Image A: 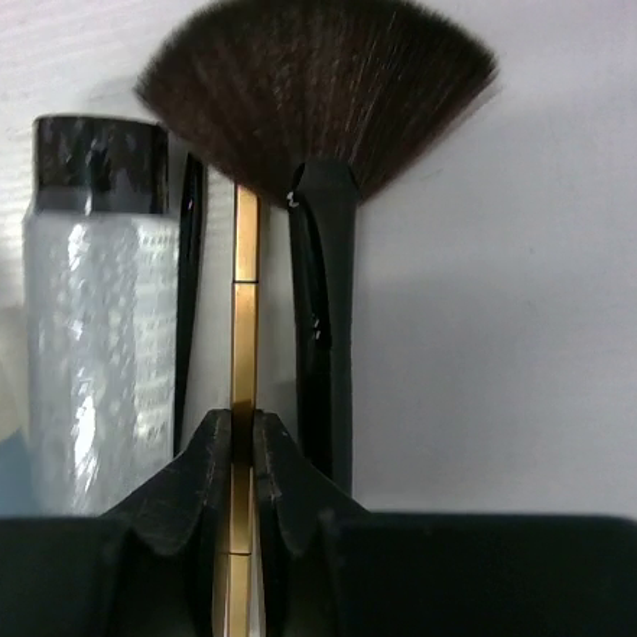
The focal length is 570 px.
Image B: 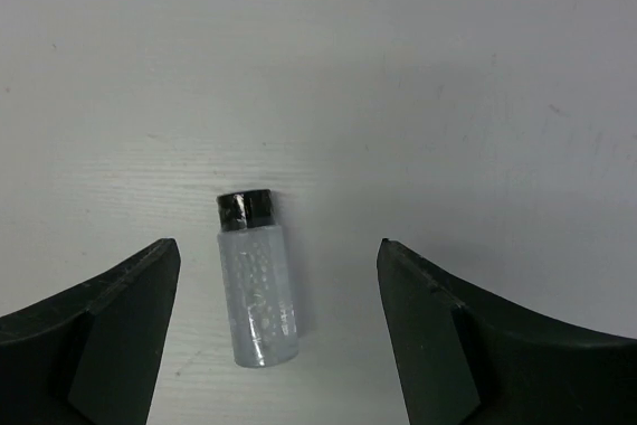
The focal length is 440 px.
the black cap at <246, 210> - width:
1.9 cm.
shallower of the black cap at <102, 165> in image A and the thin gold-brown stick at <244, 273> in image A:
The black cap.
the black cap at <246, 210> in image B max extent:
2.9 cm.
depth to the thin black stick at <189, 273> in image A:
13.9 cm.
